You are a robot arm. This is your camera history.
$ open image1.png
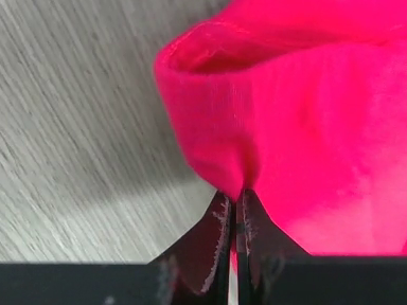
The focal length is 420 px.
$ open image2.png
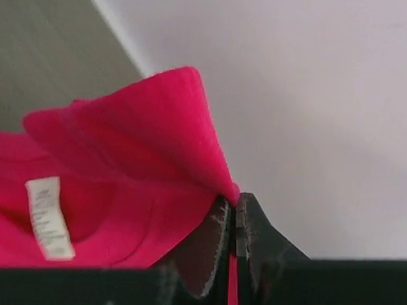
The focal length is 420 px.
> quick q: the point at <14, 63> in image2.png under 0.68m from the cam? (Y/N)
Y
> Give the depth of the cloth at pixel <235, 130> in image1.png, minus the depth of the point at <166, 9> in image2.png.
-0.420m
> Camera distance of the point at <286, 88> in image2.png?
0.546m
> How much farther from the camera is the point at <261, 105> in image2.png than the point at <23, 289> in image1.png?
0.559m
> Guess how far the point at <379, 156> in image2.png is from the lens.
0.539m
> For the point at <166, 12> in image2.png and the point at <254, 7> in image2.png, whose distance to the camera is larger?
The point at <166, 12> in image2.png
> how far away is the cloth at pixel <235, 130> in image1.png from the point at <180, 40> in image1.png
0.036m
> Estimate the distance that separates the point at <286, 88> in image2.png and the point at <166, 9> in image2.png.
0.194m
